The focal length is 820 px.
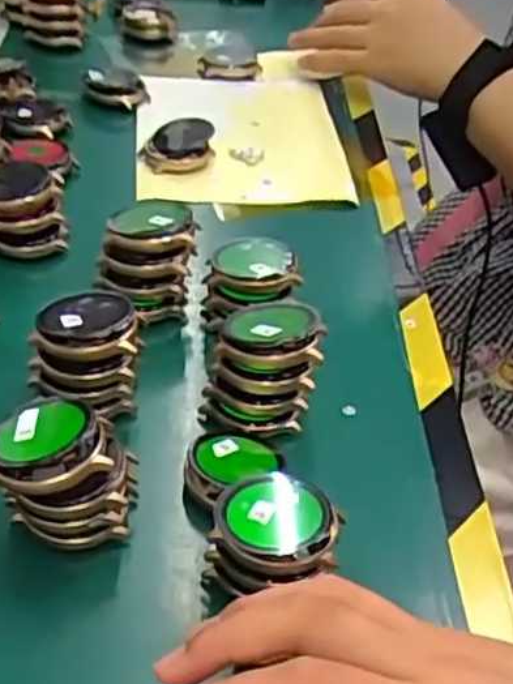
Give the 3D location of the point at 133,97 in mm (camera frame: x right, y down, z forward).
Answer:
(-93, -180, 643)

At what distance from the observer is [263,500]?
305 mm

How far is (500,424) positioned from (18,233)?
1.454 feet

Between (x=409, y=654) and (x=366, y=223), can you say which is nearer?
(x=409, y=654)

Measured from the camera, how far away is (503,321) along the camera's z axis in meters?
0.75

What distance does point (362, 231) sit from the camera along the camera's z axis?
0.59m

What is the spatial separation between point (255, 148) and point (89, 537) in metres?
0.36

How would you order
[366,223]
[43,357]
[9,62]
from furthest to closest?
[9,62] → [366,223] → [43,357]

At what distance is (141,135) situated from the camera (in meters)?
0.66

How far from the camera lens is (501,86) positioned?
60.9cm

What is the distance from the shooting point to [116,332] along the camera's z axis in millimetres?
353

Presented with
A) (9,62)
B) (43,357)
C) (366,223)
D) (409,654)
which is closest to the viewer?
(409,654)

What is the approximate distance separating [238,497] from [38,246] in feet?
0.78

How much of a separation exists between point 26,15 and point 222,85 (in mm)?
179

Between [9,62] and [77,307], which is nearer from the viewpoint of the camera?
[77,307]

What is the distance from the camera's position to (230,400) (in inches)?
14.58

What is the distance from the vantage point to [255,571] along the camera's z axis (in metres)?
0.29

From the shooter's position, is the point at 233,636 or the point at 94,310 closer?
the point at 233,636

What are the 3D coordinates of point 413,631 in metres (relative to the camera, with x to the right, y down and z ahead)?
(0.049, 0.090, 0.249)

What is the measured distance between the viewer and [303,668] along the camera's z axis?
0.23 meters

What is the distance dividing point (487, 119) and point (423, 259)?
0.24 meters

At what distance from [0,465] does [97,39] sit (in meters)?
0.54

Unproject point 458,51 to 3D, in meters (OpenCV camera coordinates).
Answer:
(0.161, -0.230, 0.714)
